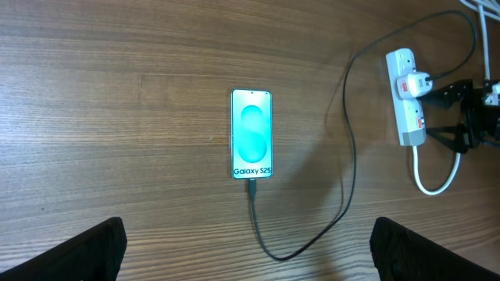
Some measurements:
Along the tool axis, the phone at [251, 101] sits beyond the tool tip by 33.4 cm.
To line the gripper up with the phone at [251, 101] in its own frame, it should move 0.1 cm to the right and 5.3 cm down.
